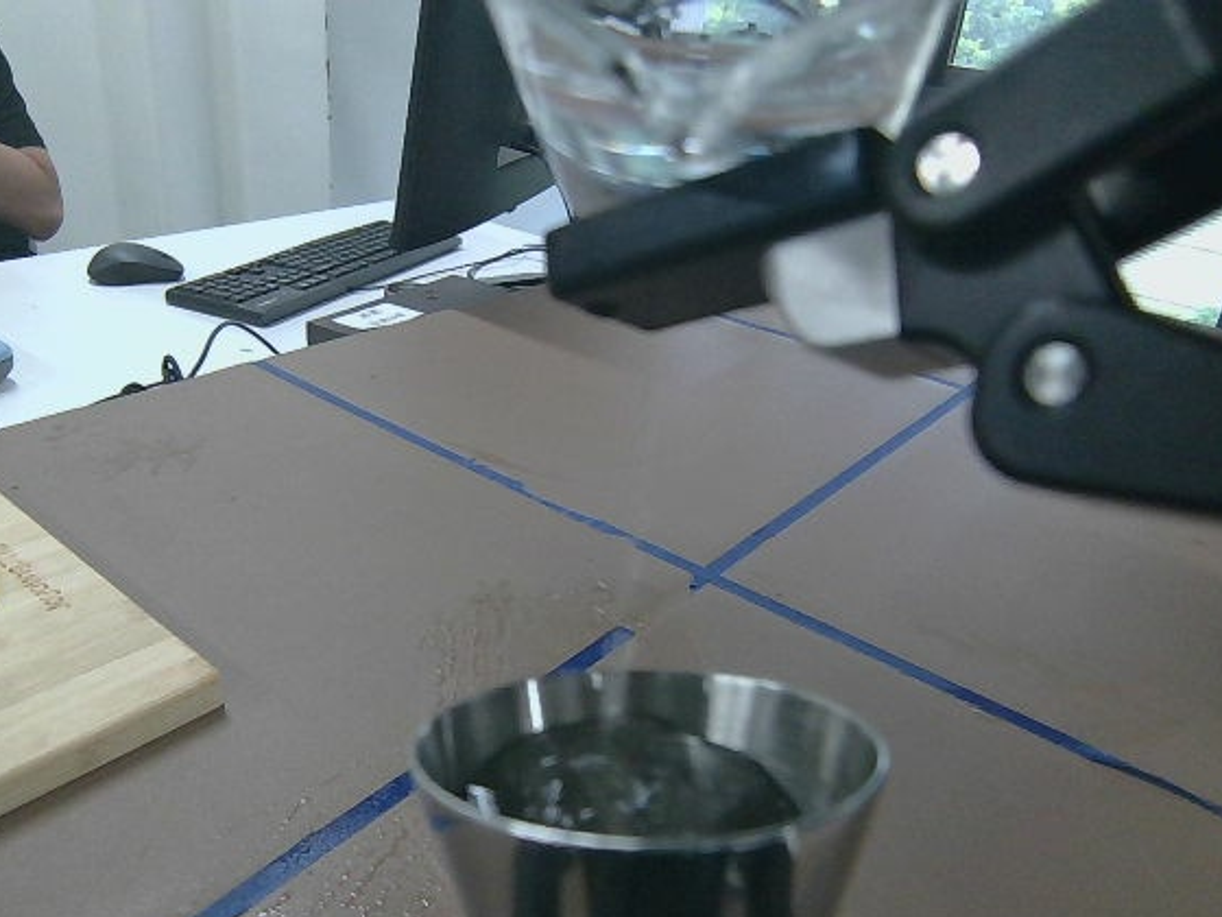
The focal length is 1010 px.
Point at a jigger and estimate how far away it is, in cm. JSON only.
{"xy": [644, 854], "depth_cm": 8.8}
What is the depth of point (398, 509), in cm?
57.6
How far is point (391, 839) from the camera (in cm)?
36.6
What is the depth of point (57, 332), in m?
1.053
